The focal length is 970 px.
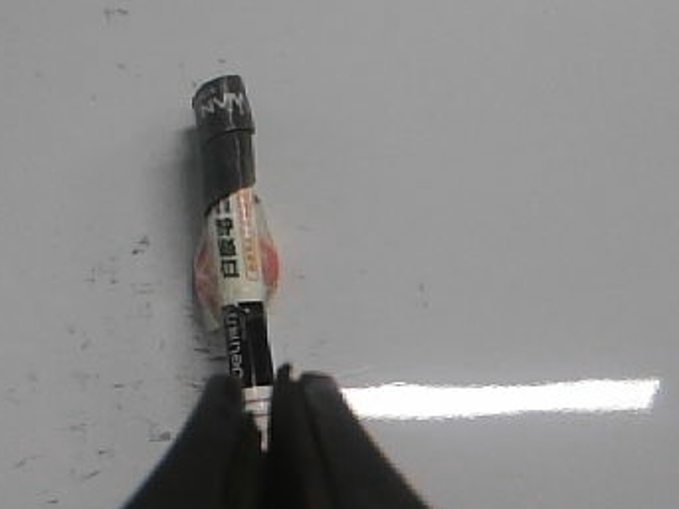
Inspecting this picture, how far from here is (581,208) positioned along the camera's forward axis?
36.2 centimetres

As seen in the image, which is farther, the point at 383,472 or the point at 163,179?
the point at 163,179

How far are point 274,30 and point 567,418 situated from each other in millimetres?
177

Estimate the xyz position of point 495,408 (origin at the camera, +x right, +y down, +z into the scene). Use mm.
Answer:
(54, 54, 345)

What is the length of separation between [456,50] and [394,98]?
3.0cm

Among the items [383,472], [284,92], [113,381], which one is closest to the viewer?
[383,472]

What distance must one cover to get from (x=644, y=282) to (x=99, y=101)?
0.21 m

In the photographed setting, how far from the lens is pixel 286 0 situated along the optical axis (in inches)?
14.53

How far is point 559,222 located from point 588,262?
0.02m

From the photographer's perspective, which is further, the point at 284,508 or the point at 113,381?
the point at 113,381

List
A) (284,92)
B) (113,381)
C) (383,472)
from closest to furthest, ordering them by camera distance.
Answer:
(383,472)
(113,381)
(284,92)

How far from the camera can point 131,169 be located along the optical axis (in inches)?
13.89

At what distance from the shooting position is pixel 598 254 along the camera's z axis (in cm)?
35.9

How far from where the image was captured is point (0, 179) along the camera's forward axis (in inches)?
13.70

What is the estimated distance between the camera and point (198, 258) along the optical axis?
0.34 meters

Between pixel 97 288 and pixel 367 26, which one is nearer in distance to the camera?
pixel 97 288

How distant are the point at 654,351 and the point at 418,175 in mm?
103

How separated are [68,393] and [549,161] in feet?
0.63

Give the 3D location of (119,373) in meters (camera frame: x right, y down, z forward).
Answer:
(-0.077, 0.042, 0.338)

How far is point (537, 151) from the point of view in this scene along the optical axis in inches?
14.37

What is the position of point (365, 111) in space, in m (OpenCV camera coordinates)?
(0.010, -0.053, 0.363)

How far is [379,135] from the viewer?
1.188 feet

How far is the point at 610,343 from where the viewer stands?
1.157ft
